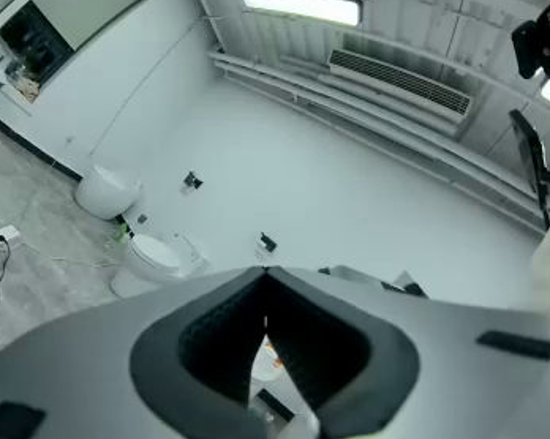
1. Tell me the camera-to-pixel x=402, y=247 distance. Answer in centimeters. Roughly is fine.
about 208 cm
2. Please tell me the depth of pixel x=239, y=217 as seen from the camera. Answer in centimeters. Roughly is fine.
about 243 cm
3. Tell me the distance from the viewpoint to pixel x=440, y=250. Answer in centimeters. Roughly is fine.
about 201 cm
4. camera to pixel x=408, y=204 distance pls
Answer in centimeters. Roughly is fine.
about 218 cm
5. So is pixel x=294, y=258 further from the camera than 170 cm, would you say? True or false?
true
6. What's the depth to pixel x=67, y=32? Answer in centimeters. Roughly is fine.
about 144 cm
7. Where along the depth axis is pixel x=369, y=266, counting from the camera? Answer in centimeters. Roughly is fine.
about 210 cm
